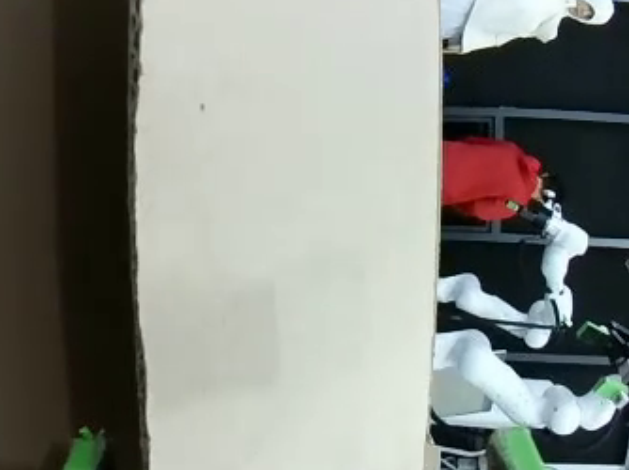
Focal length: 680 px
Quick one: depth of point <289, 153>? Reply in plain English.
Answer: 152 millimeters or so.
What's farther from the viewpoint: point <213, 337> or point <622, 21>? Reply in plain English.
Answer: Point <622, 21>, it's more distant.
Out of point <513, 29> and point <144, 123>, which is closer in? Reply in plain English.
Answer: point <144, 123>
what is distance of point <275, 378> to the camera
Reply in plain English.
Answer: It's about 155 millimeters away.
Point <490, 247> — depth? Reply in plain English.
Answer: That's 4410 millimeters.
